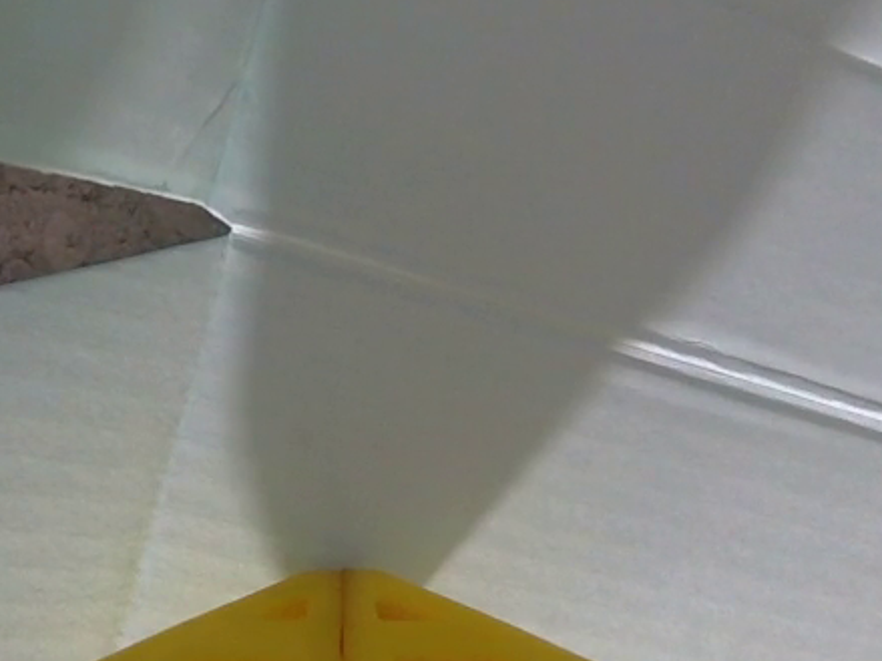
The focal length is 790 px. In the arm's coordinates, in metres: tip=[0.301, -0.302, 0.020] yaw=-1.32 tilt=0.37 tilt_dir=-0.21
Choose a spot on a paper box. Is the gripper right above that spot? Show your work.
Paper box: at (569, 131)
Spot straight below the gripper: (334, 608)
Offset right in the image ≈ 0.028 m
Offset up in the image ≈ 0.057 m
Image right, in the arm's axes = (cos(yaw), sin(yaw)) = (cos(-1.32), sin(-1.32)) = (0.248, -0.969)
Image up, in the arm's axes = (-sin(yaw), cos(yaw)) = (0.969, 0.248)
Move = offset right × image right + offset up × image up = 0.028 × (0.248, -0.969) + 0.057 × (0.969, 0.248) = (0.062, -0.013) m
Target = tip + move = (0.301, -0.302) + (0.062, -0.013) = (0.363, -0.315) m
Distance to move = √(0.062² + (-0.013)²) = 0.063 m
Lined up (within 0.02 m)? 0.063 ≥ 0.02, so no
